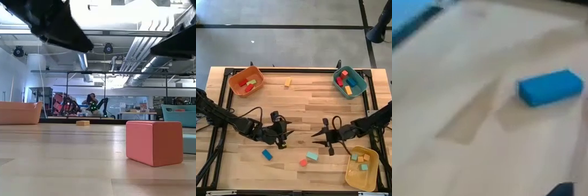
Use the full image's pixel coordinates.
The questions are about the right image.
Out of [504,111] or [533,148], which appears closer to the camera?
[533,148]

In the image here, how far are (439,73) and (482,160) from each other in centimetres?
13.3

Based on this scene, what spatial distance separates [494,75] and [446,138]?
0.106m

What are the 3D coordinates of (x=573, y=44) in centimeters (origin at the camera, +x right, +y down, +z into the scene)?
(10.4, -6.8, 46.3)

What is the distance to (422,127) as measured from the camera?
1.090 feet

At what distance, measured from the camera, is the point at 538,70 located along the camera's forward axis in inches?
16.13

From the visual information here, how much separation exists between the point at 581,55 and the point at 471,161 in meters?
0.213

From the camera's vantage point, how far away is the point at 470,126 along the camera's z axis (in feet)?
1.090

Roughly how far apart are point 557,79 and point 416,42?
17.3cm

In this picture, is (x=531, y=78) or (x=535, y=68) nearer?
(x=531, y=78)

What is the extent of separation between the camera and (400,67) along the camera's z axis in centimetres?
41.3

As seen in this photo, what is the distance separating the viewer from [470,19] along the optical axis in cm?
51.7

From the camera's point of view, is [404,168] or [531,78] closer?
[404,168]

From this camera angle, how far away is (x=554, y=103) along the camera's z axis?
35.9cm

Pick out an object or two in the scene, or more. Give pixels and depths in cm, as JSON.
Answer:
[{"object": "blue block", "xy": [549, 88], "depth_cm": 36.0}]

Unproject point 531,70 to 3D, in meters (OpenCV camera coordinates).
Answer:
(0.045, -0.030, 0.410)

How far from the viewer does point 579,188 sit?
10.61 inches

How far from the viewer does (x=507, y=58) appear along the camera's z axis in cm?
43.0
